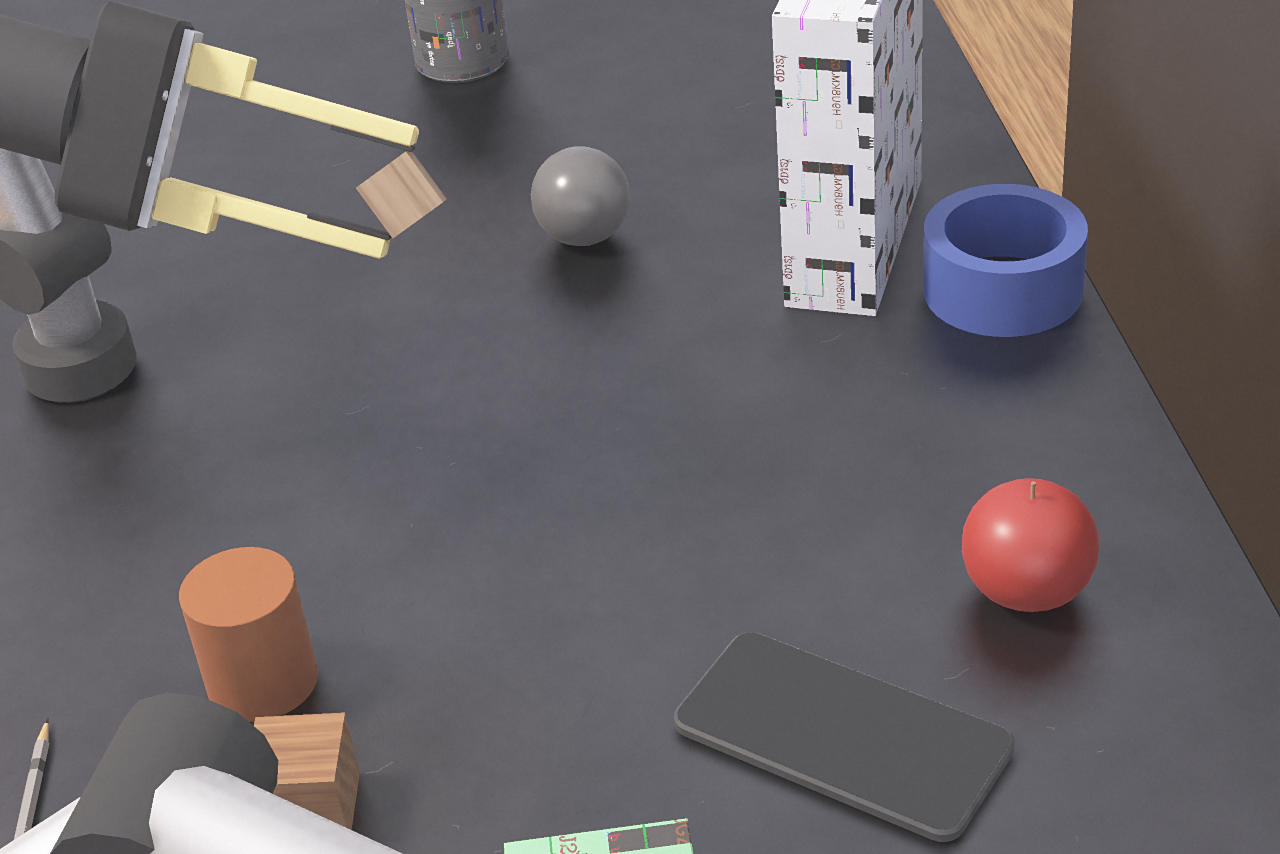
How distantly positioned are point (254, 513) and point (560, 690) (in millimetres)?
243

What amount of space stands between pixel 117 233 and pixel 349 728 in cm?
53.7

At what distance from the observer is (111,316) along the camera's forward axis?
52.09 inches

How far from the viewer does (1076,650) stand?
42.34 inches

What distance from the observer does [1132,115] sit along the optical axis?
1.88m

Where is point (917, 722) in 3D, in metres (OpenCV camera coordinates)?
(0.139, 0.148, 1.034)

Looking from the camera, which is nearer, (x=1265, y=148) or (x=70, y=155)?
(x=70, y=155)

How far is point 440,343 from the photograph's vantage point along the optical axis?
4.369 ft

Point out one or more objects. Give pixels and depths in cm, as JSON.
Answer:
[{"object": "block", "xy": [401, 193], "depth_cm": 105.0}]

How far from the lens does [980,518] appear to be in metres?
1.08

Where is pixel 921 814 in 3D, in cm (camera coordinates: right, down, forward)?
(13.5, 18.5, 98.8)

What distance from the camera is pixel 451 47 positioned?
5.160 ft

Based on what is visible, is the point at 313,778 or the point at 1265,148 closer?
the point at 313,778

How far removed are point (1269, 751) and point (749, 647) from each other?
0.868 ft

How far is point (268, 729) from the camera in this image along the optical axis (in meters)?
1.01

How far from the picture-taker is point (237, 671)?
1.06m

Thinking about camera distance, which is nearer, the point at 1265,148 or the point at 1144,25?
the point at 1265,148

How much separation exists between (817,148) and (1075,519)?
0.31m
